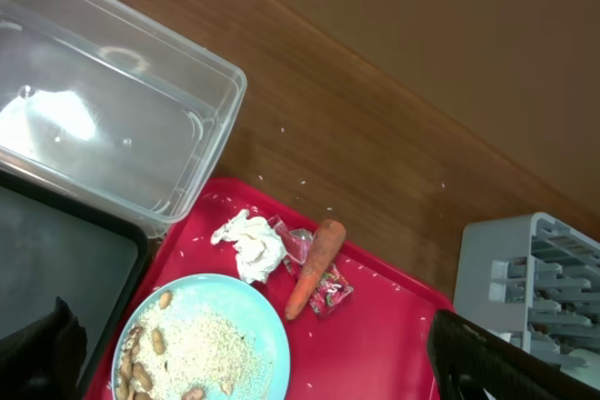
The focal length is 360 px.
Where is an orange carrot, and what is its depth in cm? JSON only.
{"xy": [330, 233], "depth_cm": 43.0}
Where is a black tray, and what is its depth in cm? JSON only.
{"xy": [79, 223], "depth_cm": 38.6}
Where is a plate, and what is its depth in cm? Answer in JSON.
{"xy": [219, 292], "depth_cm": 40.6}
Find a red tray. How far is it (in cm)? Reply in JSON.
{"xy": [358, 349], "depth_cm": 44.8}
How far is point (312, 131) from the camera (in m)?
0.521
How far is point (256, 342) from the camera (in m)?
0.406
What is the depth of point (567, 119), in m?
0.538
